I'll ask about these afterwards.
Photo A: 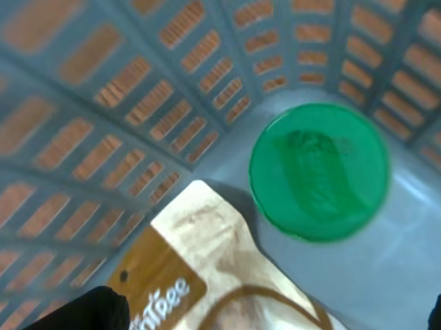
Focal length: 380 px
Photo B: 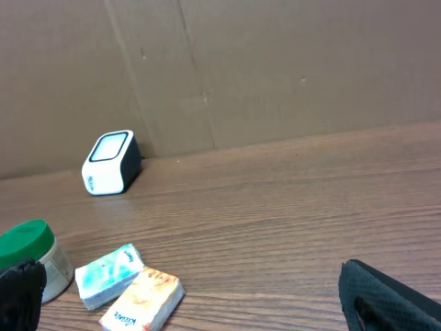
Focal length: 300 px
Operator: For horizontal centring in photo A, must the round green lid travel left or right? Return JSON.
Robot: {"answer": "left"}
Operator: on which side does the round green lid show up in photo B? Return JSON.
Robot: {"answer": "left"}
